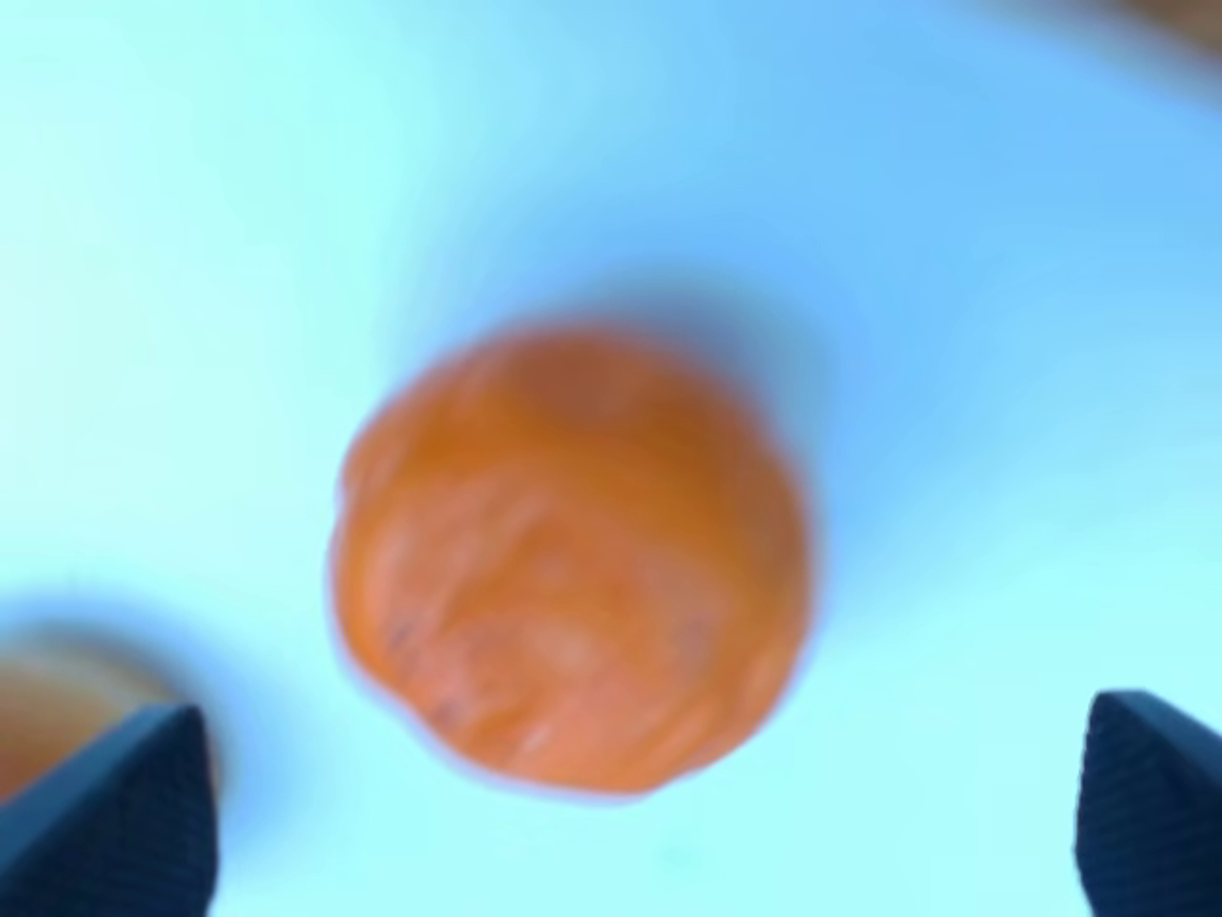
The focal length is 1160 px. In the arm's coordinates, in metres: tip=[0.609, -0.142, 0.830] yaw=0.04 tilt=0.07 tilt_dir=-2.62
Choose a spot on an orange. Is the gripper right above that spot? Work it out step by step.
Orange: at (573, 602)
Going straight down, the gripper lands at: (643, 486)
Error right in the image ≈ -0.011 m
Error up in the image ≈ -0.018 m
Image right, in the arm's axes = (cos(yaw), sin(yaw)) = (cos(0.04), sin(0.04)) = (0.999, 0.040)
Image up, in the arm's axes = (-sin(yaw), cos(yaw)) = (-0.040, 0.999)
Move = error right × image right + error up × image up = -0.011 × (0.999, 0.040) + (-0.018) × (-0.040, 0.999) = (-0.010, -0.018) m
New position = tip + move = (0.609, -0.142) + (-0.010, -0.018) = (0.599, -0.160) m
Distance to move = √((-0.010)² + (-0.018)²) = 0.021 m
Lined up (within 0.02 m)? 0.021 ≥ 0.02, so no
